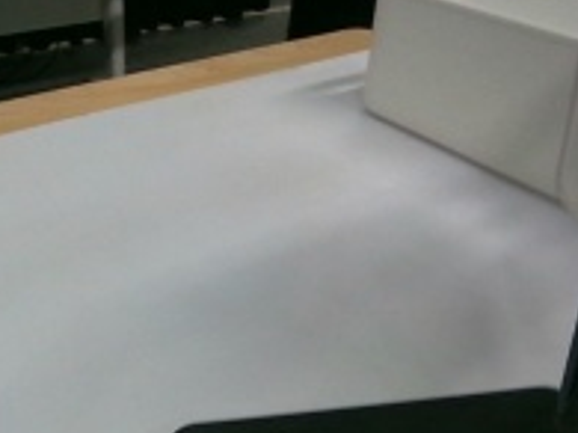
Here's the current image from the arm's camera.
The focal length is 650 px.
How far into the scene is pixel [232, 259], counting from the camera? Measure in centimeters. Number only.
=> 33.2
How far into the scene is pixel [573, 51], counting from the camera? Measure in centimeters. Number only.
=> 38.4
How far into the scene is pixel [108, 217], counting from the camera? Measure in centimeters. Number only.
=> 35.0
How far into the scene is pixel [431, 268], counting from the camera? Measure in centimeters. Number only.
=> 34.8
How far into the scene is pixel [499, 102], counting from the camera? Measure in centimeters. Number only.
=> 42.5
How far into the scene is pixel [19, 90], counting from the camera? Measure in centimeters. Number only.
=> 196.3
